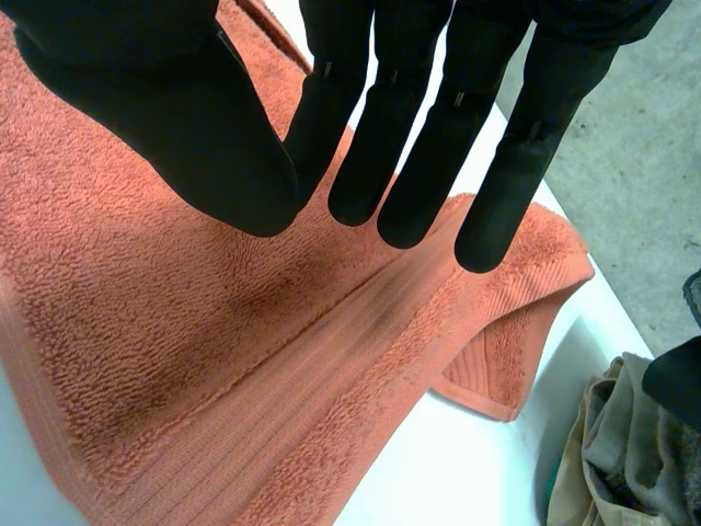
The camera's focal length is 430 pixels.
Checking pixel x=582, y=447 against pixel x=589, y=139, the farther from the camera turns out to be pixel x=589, y=139.
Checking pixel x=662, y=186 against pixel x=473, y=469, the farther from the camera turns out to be pixel x=662, y=186.
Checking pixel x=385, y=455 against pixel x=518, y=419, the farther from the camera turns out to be pixel x=518, y=419.
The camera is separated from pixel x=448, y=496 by 8.9 in.
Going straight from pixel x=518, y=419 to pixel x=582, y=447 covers 1.8 in.
